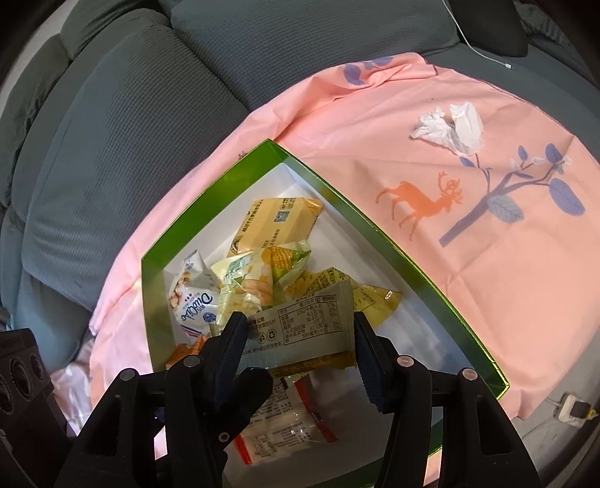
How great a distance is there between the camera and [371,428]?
0.129m

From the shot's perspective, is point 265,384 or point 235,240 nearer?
point 265,384

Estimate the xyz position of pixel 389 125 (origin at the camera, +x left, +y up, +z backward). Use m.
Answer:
(-0.120, 0.172, -0.250)

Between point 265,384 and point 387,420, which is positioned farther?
point 387,420

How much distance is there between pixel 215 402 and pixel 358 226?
13.2cm

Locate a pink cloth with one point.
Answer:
(468,262)

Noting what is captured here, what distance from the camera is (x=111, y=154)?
275 mm

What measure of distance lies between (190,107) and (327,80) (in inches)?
9.31

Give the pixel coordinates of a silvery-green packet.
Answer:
(303, 326)

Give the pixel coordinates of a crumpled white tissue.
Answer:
(450, 127)

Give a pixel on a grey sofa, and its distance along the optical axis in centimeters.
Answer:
(131, 131), 27.2 centimeters

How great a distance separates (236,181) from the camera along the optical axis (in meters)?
0.233

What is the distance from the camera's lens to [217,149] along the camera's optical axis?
1.049 feet

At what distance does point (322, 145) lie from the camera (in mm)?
293

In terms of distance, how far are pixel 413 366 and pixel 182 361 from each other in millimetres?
88

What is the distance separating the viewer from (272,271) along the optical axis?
0.151 m

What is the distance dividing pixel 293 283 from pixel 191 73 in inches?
15.92

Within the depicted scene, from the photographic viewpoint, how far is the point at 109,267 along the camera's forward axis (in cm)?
38.2

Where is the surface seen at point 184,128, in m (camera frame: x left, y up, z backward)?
(0.198, 0.224, -0.323)

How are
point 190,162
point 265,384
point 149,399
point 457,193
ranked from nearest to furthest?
point 149,399, point 265,384, point 457,193, point 190,162

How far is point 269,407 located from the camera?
0.503ft
